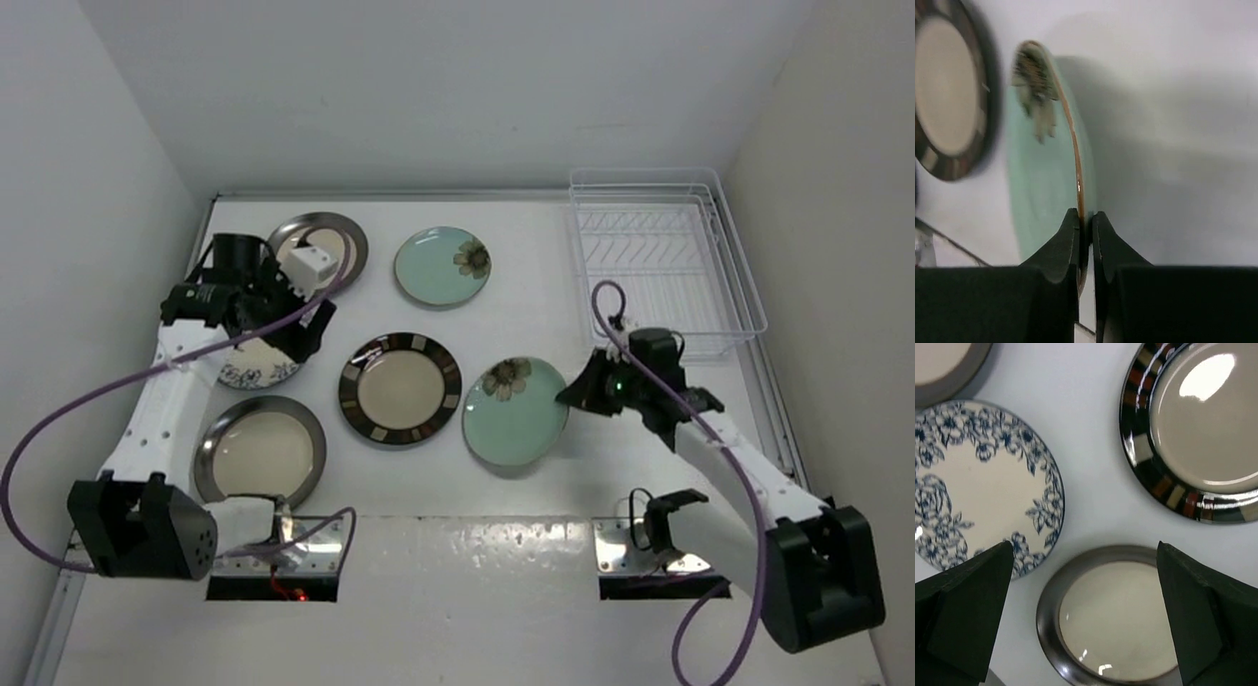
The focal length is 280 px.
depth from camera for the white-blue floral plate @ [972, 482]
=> 13.4in
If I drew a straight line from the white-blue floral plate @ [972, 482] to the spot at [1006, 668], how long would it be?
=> 10.9in
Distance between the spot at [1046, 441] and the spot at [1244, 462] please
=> 8.6in
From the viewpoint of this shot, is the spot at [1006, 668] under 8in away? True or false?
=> False
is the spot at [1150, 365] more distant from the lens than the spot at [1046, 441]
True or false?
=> False
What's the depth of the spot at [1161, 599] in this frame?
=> 13.5in
